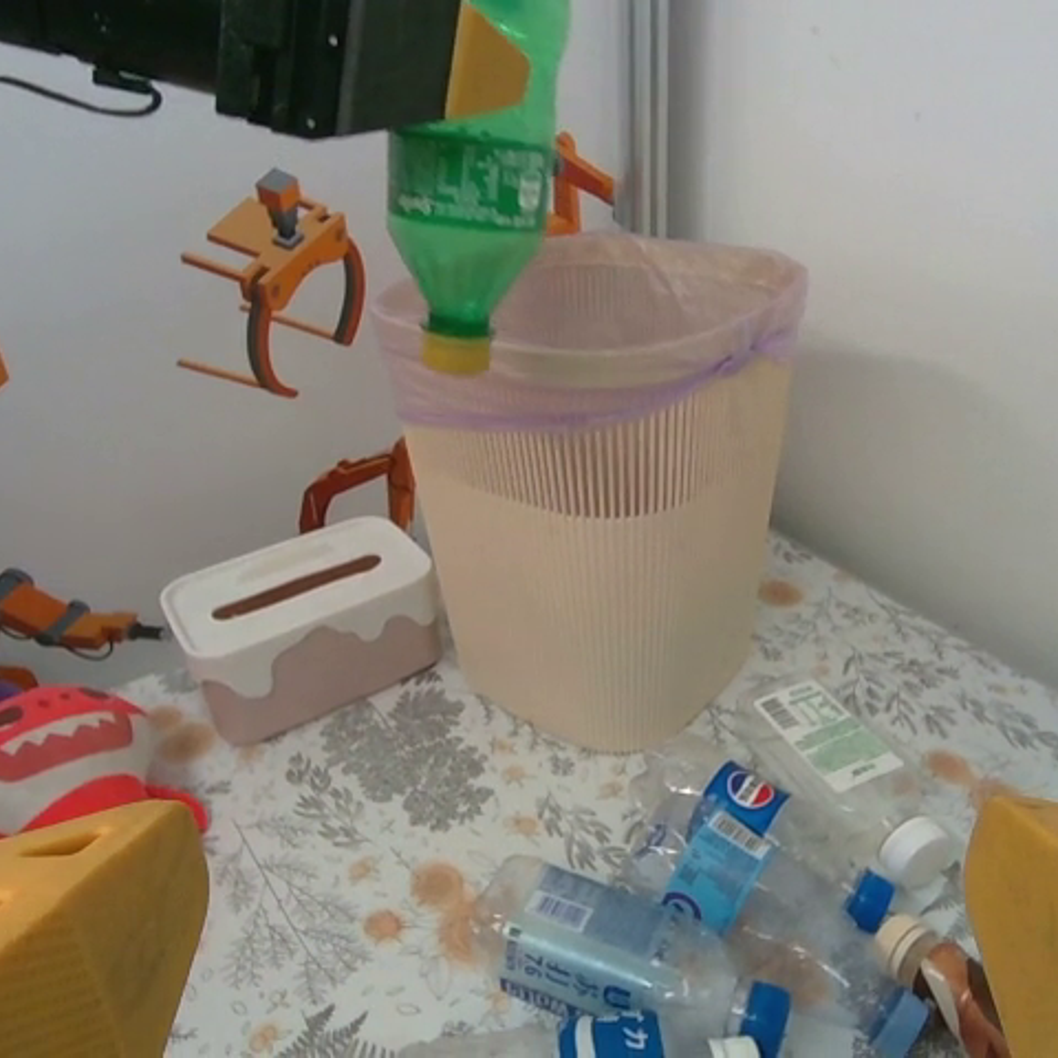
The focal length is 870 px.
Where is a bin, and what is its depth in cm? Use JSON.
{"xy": [611, 554], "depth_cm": 51.8}
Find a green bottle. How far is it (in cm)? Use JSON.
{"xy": [472, 203], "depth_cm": 32.7}
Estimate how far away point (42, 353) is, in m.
0.644
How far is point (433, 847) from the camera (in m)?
0.548
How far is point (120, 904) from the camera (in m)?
0.079
